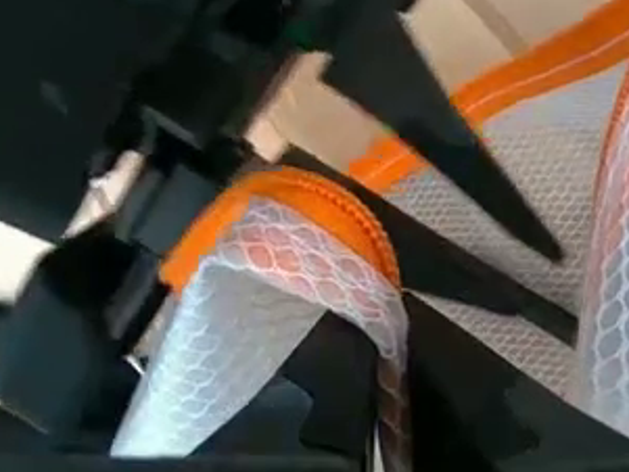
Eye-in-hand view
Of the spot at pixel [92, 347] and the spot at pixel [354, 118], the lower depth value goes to the spot at pixel [92, 347].
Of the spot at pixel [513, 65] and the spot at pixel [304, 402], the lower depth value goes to the spot at pixel [304, 402].
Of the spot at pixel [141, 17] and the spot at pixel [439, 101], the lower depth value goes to the spot at pixel [141, 17].
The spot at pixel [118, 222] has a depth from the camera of 0.16 m.
